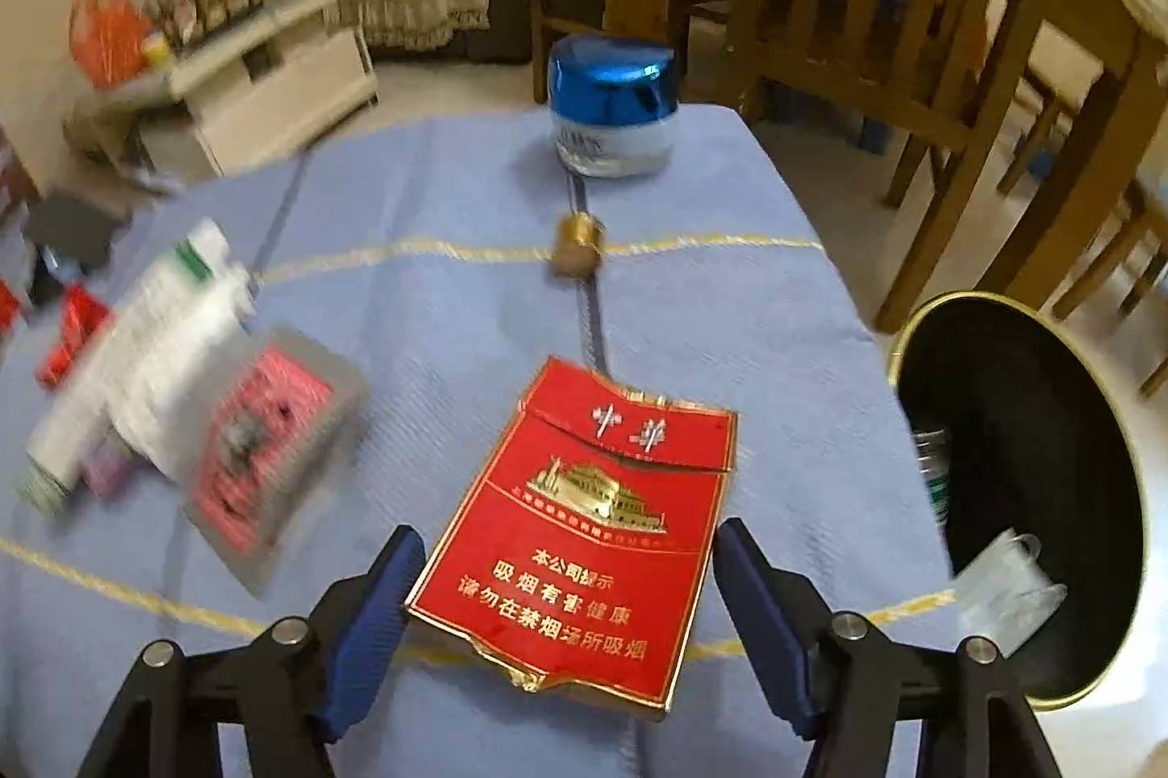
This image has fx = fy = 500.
If depth keying removed only the more distant of the blue-lidded jar and the red cigarette pack, would the red cigarette pack stay in the picture? Format: JSON
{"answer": "yes"}

Suppose the red cigarette pack were placed in the blue-lidded jar's spot. Would it appear smaller in the camera image than it does now? Format: JSON
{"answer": "yes"}

Which of the blue-lidded jar or the red cigarette pack survives longer if the picture is cropped downward from its top? Format: JSON
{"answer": "the red cigarette pack"}

